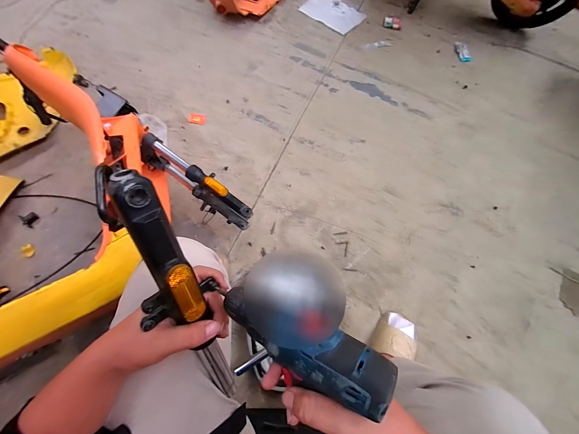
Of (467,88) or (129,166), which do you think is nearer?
(129,166)

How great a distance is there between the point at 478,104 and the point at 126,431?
1.46m

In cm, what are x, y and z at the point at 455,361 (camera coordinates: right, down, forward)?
(48.6, 42.4, 75.5)

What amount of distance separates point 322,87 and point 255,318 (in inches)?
39.17

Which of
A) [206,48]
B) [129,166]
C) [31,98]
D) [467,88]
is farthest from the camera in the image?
[206,48]

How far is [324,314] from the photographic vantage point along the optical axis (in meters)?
0.78

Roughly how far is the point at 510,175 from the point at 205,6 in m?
1.62

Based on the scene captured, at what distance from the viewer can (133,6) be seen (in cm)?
135.1

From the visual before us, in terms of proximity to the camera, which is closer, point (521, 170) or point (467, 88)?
point (521, 170)

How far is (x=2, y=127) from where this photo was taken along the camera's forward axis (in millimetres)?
1005

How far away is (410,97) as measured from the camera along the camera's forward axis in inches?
46.36

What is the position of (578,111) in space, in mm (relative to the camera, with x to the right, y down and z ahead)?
(1129, -410, 1008)

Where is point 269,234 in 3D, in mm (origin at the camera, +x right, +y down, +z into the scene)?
(-71, 60, 906)

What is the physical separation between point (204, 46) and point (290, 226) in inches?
40.20

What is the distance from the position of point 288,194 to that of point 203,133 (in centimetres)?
43.6

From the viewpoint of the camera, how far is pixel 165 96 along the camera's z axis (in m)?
1.12

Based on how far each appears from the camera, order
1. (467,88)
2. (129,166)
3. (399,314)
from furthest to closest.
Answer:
1. (467,88)
2. (399,314)
3. (129,166)

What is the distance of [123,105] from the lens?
761 millimetres

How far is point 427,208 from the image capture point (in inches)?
37.54

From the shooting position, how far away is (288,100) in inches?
44.29

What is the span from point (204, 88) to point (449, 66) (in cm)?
111.7

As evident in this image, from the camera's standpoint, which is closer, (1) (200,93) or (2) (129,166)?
(2) (129,166)

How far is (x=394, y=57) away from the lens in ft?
4.03
